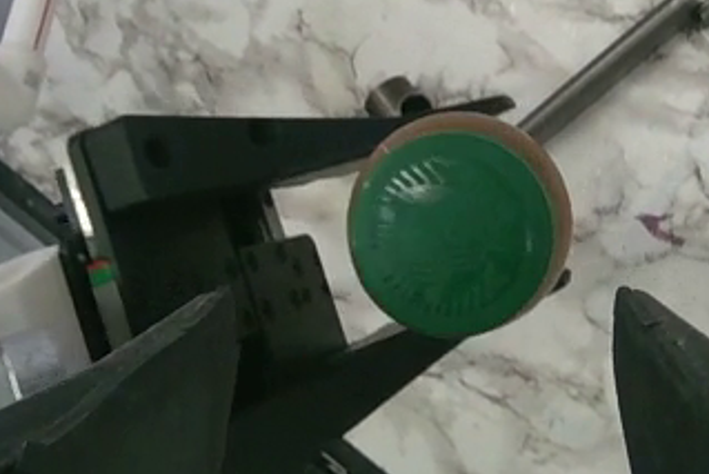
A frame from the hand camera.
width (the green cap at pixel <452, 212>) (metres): 0.040
